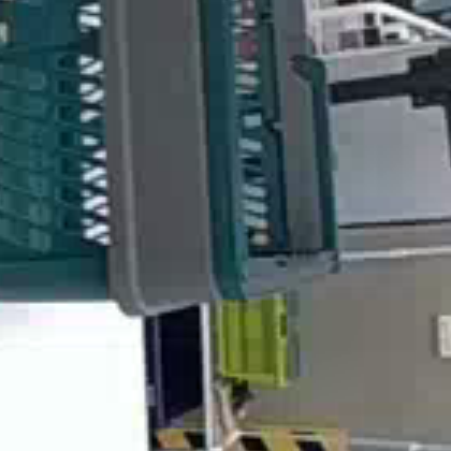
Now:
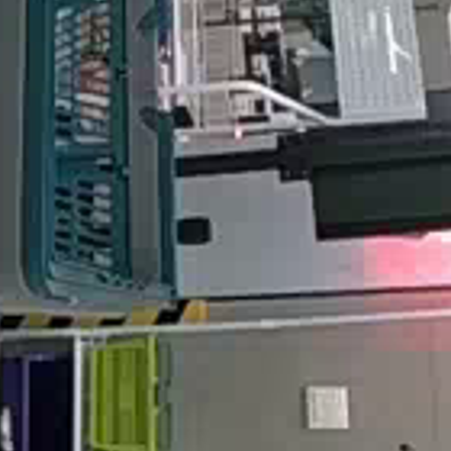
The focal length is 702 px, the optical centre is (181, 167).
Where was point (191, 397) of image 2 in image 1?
[318, 326]
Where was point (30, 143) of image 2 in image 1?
[213, 130]
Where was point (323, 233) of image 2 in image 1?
out of view
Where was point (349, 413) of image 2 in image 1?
out of view
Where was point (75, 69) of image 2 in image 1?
hidden
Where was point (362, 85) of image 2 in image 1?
out of view
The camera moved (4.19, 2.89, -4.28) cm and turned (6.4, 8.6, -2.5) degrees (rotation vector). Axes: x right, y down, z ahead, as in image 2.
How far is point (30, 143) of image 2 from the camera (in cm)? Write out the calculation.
In image 1: (213, 130)
Lens distortion: small
Corrected for the turn = (213, 130) rotated by (-6.4, -8.6, 2.5) degrees = (107, 208)
Shift in x = 107 − 30 = 77 px
Pixels from centre = 107 − 181 = -74 px
Depth = (focal length × move right − pixels from centre × move ahead) ÷ shift = (702 × 4.19 − (-74) × (-4.28)) ÷ 77 = (2941.38 − 316.72) ÷ 77 = 2624.66 ÷ 77 = 34.1 cm
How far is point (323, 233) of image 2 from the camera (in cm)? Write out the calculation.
In image 1: out of view, so can't triangulate
Depth ≈ 168.5 cm
